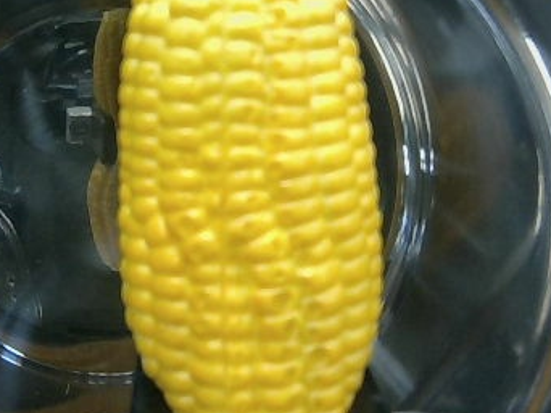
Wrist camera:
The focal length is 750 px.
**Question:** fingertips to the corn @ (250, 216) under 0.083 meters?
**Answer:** Yes.

